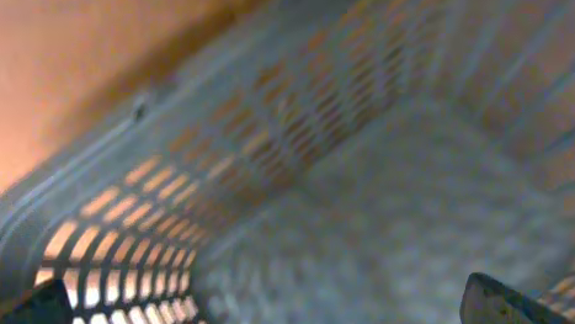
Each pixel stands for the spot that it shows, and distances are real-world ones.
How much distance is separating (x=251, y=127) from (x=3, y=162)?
19.9 centimetres

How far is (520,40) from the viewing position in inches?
11.85

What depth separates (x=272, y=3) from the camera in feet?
0.748

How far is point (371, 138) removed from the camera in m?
0.445

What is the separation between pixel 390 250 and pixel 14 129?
359mm

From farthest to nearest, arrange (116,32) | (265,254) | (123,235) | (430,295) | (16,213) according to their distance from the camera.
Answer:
1. (265,254)
2. (430,295)
3. (123,235)
4. (116,32)
5. (16,213)

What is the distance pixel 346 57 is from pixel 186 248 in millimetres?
249

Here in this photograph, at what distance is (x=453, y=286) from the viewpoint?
15.93 inches

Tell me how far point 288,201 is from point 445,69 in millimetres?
208

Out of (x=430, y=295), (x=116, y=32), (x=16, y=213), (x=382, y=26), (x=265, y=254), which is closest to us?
(x=16, y=213)

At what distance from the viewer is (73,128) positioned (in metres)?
0.317

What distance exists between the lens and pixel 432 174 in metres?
0.431

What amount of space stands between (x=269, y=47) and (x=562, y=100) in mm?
229

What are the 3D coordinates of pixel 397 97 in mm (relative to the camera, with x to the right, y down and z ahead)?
(115, -67, 425)

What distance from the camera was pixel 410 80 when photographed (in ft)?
1.322

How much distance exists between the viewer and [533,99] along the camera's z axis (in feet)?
1.084

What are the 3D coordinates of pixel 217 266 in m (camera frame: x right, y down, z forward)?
(-0.079, 0.117, 0.445)

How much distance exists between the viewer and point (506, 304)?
8.2 centimetres

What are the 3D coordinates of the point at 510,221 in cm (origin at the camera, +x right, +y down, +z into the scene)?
(22.2, 5.9, 40.7)

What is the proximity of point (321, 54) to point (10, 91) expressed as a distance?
0.216 metres

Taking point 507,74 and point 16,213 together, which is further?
point 507,74

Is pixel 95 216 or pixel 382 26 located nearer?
pixel 95 216
